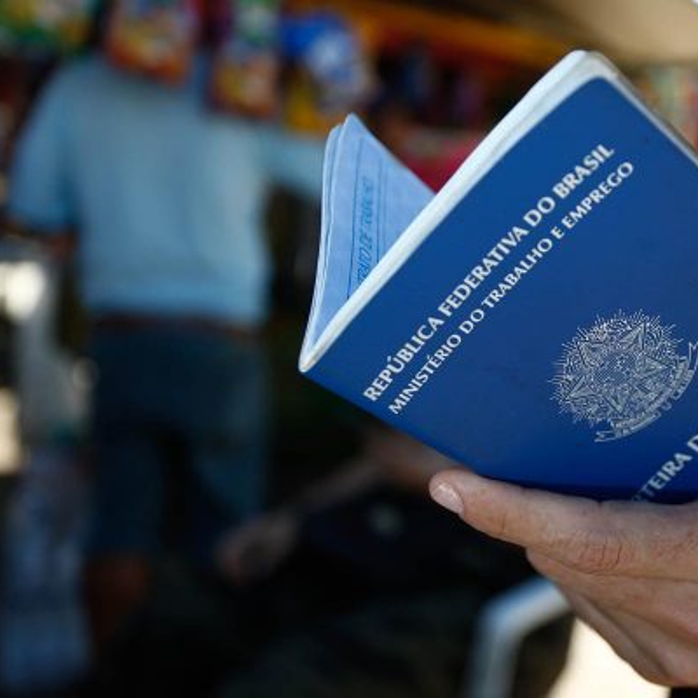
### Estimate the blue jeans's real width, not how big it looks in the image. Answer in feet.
1.1

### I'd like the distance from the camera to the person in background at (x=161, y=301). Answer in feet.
9.3

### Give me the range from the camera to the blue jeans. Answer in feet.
9.5

